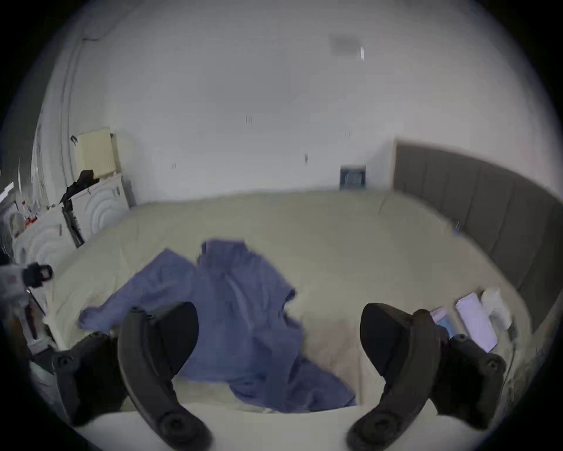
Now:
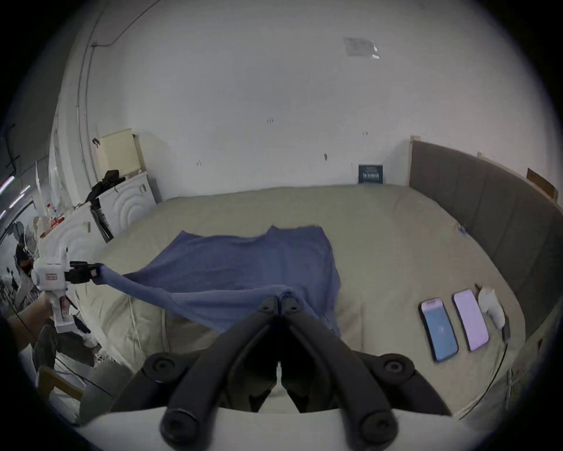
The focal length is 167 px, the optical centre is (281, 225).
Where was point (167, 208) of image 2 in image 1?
[139, 212]
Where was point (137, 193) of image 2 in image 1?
[111, 196]
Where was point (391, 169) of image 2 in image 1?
[374, 171]
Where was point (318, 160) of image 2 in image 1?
[297, 163]
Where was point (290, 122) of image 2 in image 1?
[269, 123]
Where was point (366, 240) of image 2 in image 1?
[354, 244]
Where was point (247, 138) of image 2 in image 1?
[224, 138]
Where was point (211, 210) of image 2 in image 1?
[182, 215]
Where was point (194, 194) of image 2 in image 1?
[168, 199]
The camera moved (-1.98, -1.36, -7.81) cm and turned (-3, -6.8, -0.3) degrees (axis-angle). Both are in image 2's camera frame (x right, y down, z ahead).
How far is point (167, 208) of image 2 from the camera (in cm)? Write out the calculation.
In image 1: (139, 212)
Lens distortion: too large to triangulate
Estimated depth ≈ 108.6 cm
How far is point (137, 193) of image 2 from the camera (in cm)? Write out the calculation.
In image 1: (111, 196)
Lens distortion: too large to triangulate
Estimated depth ≈ 111.0 cm
